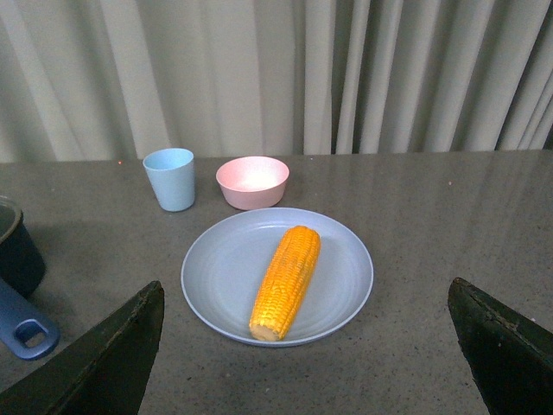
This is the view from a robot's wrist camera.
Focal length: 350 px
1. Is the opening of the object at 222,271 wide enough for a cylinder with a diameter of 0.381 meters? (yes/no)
no
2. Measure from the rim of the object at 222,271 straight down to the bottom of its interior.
0.024 meters
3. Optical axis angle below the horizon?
33°
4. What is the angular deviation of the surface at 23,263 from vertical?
3°
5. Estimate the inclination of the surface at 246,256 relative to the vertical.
88°
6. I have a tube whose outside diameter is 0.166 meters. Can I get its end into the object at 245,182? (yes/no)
no
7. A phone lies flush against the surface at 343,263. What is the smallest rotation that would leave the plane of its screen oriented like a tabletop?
20°
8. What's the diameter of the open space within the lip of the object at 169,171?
0.068 meters
